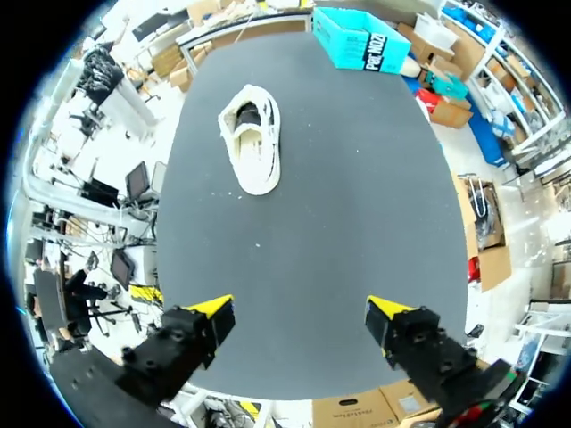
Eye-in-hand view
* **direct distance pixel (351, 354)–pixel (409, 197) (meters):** 0.323
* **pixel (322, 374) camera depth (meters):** 0.273
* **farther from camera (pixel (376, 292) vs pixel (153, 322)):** pixel (153, 322)
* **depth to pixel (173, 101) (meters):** 1.449
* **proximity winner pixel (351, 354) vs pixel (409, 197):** pixel (351, 354)
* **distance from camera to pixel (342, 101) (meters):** 0.369
